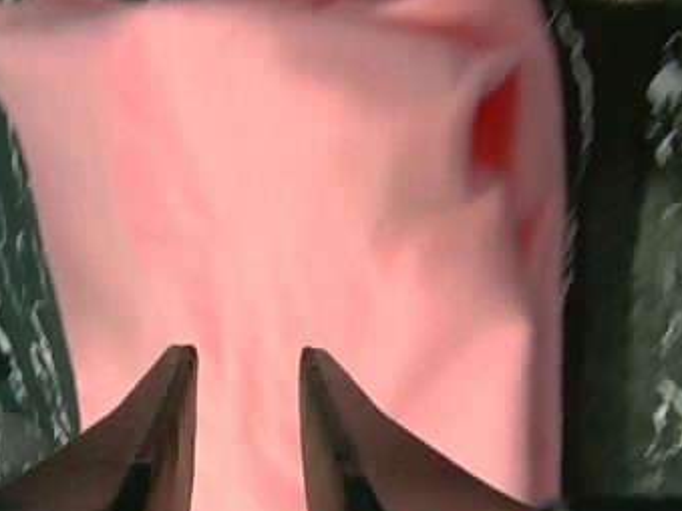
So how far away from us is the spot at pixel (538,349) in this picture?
17.7cm
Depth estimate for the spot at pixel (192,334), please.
26.5cm
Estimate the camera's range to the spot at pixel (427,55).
15.3cm
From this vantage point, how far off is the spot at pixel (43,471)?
8.5cm
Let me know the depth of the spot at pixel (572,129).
17.4cm
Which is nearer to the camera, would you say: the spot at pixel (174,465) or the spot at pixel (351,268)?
The spot at pixel (174,465)
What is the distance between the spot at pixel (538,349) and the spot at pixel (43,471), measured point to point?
11.9cm
